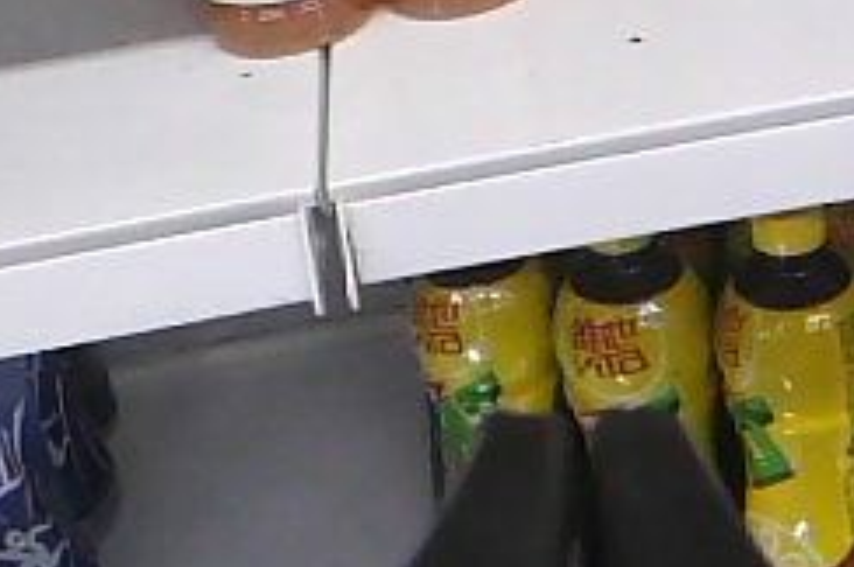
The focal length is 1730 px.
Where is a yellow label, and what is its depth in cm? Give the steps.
Location: (488, 334)
Endpoints: (426, 379), (550, 356)
Size in the image = √((550 − 426)² + (379 − 356)²) = 126 px
Physical size ≈ 5.5 cm
Distance from the camera = focal length × physical size / size in the image = 1730 × 5.5 / 126 = 75.5 cm
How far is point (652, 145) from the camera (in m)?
0.56
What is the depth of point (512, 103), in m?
0.59
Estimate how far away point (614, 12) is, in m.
0.64
